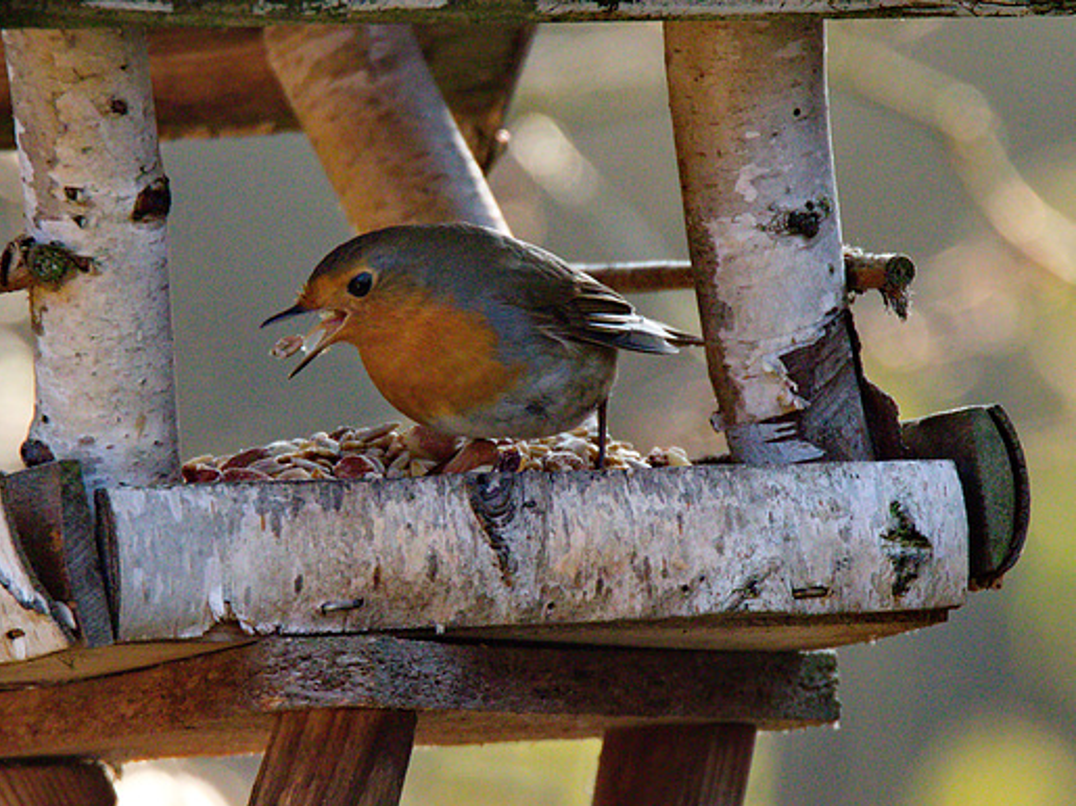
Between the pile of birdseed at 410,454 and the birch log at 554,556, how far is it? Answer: Straight line: 16.2 cm.
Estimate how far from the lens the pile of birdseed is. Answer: That's 81.7 cm.
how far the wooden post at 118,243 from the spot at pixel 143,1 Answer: The distance is about 8.0 cm.
